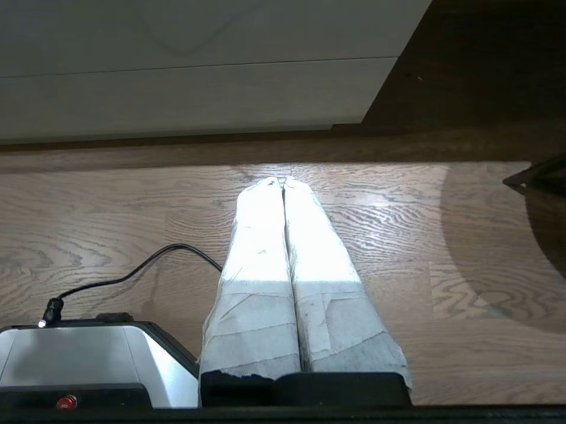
<question>Compute the depth of the surface at (434,243) in camera coordinates.</question>
<answer>897 mm</answer>
<question>Compute the depth of the surface at (243,173) in camera coordinates.</question>
<answer>911 mm</answer>
<question>Compute the depth of the surface at (447,111) in camera coordinates.</question>
<answer>959 mm</answer>
<question>Compute the depth of the surface at (440,293) in camera coordinates.</question>
<answer>876 mm</answer>
<question>Compute the depth of the surface at (148,241) in camera coordinates.</question>
<answer>872 mm</answer>
<question>Compute the depth of the surface at (542,261) in camera coordinates.</question>
<answer>901 mm</answer>
